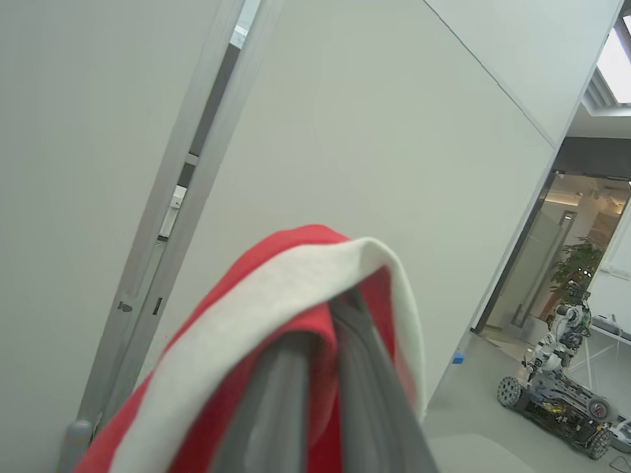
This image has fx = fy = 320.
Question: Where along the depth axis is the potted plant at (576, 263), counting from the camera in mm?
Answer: 3864 mm

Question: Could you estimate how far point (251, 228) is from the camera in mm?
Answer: 614 mm

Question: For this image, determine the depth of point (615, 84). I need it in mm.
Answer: 2362 mm

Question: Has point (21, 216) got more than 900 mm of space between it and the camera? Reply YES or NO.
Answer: NO

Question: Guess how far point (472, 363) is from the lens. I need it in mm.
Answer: 2612 mm

